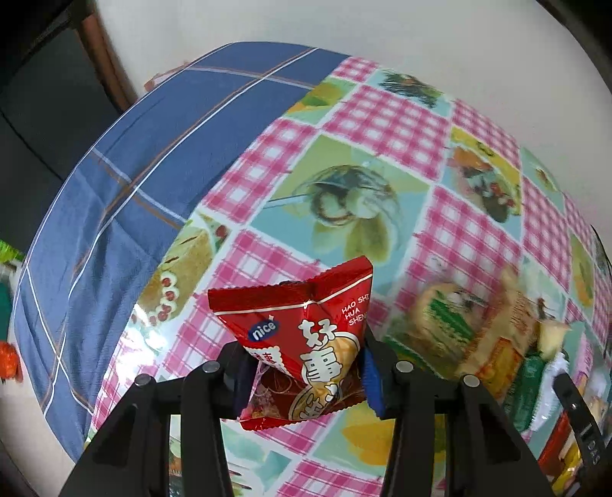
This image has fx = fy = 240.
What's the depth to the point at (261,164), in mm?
188 mm
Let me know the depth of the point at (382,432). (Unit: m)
0.124 m
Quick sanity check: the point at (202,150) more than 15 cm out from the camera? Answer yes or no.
yes
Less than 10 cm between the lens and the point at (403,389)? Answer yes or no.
yes
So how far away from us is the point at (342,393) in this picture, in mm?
93 mm
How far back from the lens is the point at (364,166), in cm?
18.7 cm
